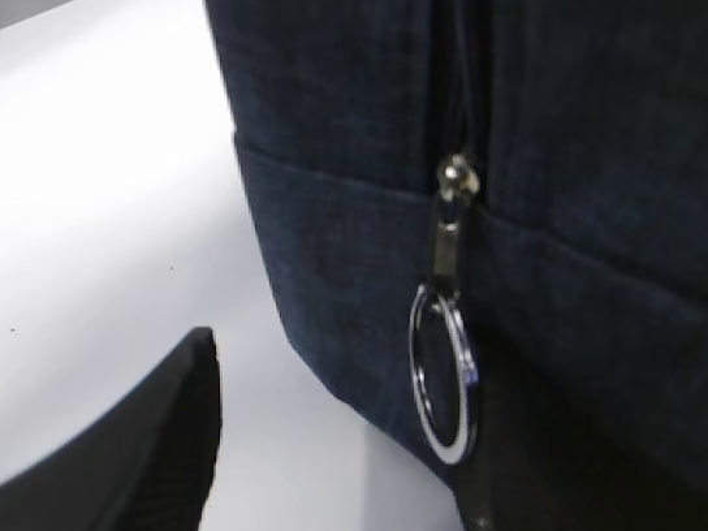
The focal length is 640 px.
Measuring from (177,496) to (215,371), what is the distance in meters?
0.025

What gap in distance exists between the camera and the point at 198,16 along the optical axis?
1.601ft

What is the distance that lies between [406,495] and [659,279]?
4.43 inches

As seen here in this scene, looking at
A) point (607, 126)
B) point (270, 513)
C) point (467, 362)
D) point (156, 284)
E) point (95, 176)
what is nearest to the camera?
point (607, 126)

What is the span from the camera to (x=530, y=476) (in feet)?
0.254

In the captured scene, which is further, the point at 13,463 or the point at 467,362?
the point at 13,463

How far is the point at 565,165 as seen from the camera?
8.1 centimetres

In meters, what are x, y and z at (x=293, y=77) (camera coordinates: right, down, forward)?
(-0.010, -0.030, 0.102)

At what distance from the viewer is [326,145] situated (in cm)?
10.8

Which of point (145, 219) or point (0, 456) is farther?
point (145, 219)

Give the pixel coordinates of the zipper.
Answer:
[458, 63]

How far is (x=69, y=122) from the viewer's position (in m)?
0.387

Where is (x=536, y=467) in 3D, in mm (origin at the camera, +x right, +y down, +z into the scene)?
(21, 23, 76)

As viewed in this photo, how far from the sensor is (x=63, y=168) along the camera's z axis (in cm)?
34.5

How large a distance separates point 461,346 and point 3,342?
211 millimetres

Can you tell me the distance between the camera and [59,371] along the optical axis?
0.758ft

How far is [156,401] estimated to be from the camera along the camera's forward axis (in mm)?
89
